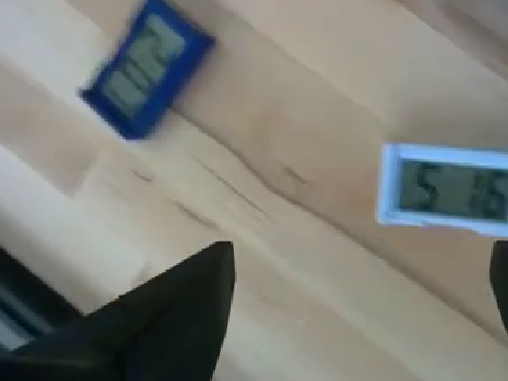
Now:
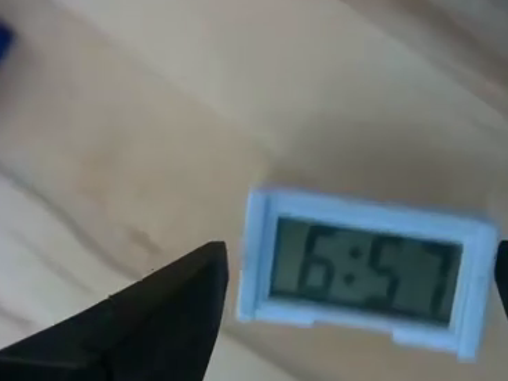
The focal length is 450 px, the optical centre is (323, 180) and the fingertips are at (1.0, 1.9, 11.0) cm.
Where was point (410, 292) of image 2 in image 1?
[484, 203]
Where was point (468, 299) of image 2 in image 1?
out of view
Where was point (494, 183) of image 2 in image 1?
out of view
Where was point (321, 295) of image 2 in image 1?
[429, 207]
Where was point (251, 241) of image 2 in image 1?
[384, 174]
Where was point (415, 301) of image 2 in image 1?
[488, 208]
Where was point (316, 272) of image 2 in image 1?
[425, 192]
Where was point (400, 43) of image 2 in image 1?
[463, 51]
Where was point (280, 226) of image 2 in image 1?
[402, 164]
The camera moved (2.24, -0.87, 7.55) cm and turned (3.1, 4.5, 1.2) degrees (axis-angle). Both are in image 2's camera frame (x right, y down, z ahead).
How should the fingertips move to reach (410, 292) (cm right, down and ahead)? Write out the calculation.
In image 1: (484, 203)
Lens distortion: small
Without the rotation = (484, 203) rotated by (-3.1, -4.5, -1.2) degrees = (446, 224)
Disparity in y = 224 - 292 = -68 px
Pixels from centre = 224 - 180 = 44 px
Depth = (focal length * move down - pixels from centre * move ahead) / disparity = (450 * (-0.87) - 44 * 7.55) / (-68) = (-391.5 - 332.2) / (-68) = -723.7 / (-68) = 10.6 cm
Right of the camera = (x - centre x) * depth / focal length = (410 - 323) * 10.6 / 450 = 2.0 cm
Down from the camera = (y - centre y) * depth / focal length = (292 - 180) * 10.6 / 450 = 2.6 cm
Offset = (right, down, depth) - fingertips = (2.0, 2.6, 10.6) - (1.0, 1.9, 11.0) = (1.0, 0.7, -0.4) cm
Between the fingers? yes
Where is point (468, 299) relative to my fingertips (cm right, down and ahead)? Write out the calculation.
In image 1: out of view, so can't triangulate
Depth by eye: about 11.0 cm
Right of the camera = (x - centre x) * depth / focal length = (468 - 323) * 11.0 / 450 = 3.5 cm
Down from the camera = (y - centre y) * depth / focal length = (299 - 180) * 11.0 / 450 = 2.9 cm
Offset = (right, down, depth) - fingertips = (3.5, 2.9, 11.0) - (1.0, 1.9, 11.0) = (2.5, 1.0, 0.0) cm
Between the fingers? maybe
